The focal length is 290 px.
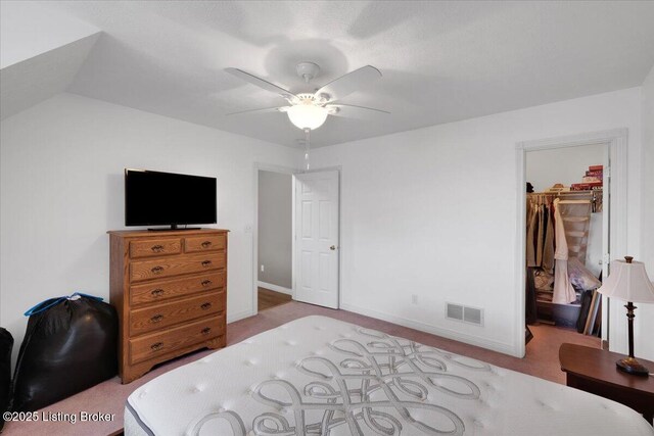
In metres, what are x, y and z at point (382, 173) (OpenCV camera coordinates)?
(0.73, -0.59, 3.85)

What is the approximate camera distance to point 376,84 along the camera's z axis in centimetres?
233

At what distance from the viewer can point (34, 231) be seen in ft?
7.69

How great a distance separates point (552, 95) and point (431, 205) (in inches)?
58.2

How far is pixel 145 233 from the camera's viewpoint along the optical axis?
2.53 meters

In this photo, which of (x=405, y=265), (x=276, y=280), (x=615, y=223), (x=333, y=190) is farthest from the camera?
(x=276, y=280)

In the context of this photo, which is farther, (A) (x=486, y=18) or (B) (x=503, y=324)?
(B) (x=503, y=324)

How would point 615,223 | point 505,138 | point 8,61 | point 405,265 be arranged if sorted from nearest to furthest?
point 8,61 < point 615,223 < point 505,138 < point 405,265

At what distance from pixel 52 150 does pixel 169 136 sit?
3.25ft

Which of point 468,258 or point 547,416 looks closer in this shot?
point 547,416

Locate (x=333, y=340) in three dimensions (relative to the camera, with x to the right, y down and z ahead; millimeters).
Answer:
(43, 793, 1888)

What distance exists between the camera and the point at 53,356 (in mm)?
2111

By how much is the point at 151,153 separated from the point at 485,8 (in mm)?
3087

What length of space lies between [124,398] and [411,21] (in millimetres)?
3182

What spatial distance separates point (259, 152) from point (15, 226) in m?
2.51

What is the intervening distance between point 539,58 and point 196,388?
2.81m

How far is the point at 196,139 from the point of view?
3406 millimetres

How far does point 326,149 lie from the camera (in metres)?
4.45

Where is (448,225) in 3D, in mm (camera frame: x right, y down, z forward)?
(1376, 81, 3316)

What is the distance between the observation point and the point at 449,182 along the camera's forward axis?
3309mm

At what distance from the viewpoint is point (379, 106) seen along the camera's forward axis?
111 inches

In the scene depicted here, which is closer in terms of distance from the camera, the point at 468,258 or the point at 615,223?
the point at 615,223

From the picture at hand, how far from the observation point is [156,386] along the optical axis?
1.41 meters
